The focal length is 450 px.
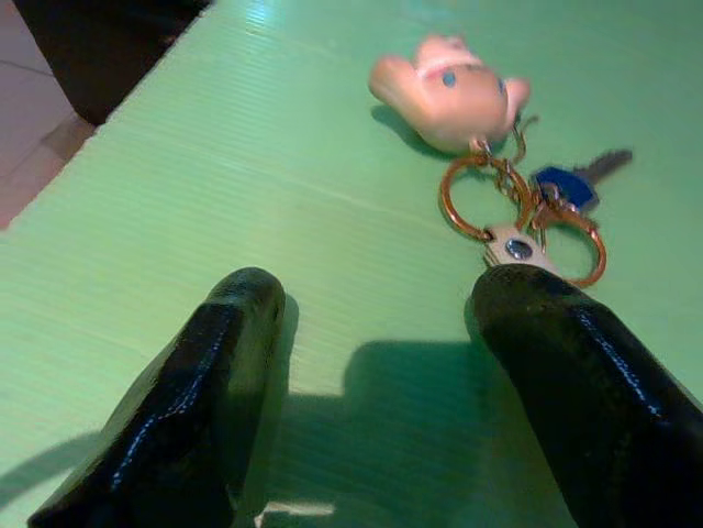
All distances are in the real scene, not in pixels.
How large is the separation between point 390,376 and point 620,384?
54 millimetres

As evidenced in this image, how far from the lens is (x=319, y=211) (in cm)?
13.4

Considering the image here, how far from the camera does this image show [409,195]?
13.9 centimetres

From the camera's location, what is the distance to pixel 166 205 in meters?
0.13

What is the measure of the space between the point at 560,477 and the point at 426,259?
2.57 inches

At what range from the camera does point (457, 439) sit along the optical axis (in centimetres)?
10.0

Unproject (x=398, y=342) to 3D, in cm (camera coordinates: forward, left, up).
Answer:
(11.3, -1.2, -2.1)

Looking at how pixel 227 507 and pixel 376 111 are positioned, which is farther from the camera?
pixel 376 111

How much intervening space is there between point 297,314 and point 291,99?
0.09 m

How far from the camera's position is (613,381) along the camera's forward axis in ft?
0.21

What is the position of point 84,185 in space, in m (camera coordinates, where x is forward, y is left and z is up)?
(0.131, 0.079, 0.022)

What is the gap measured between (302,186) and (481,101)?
0.197ft

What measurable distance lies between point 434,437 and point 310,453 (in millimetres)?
28

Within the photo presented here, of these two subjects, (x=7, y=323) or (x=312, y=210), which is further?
(x=312, y=210)

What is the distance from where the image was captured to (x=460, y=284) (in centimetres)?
12.3

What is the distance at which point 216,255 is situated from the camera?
0.12 meters

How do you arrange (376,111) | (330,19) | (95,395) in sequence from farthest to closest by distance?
(330,19) → (376,111) → (95,395)

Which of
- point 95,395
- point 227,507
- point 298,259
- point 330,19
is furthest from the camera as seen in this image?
point 330,19

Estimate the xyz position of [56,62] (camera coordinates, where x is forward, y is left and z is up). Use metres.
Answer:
(0.780, 0.519, 0.351)

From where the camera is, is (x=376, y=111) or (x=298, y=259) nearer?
(x=298, y=259)

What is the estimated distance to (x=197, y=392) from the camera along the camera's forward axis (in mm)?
60

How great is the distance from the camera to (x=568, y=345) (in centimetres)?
7.1

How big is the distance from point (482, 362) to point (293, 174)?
0.08 metres
